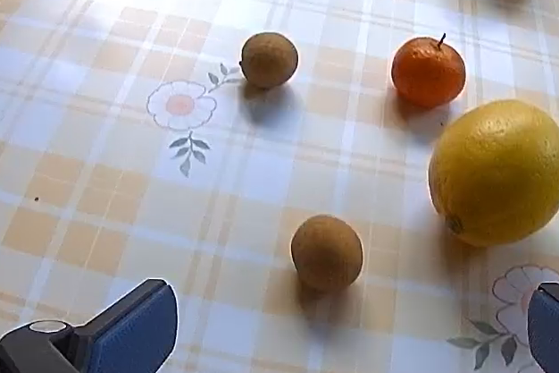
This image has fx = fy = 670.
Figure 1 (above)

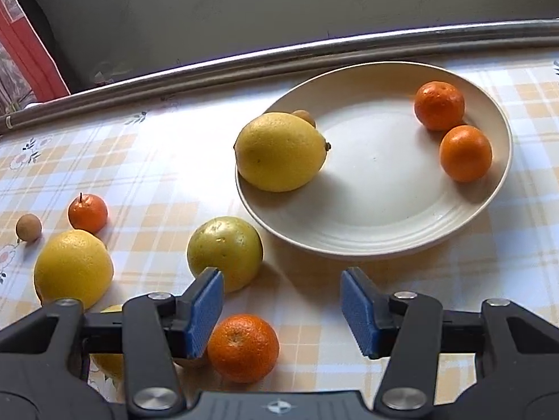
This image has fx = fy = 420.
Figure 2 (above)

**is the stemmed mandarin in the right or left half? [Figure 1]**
right

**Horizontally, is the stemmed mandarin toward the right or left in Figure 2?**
left

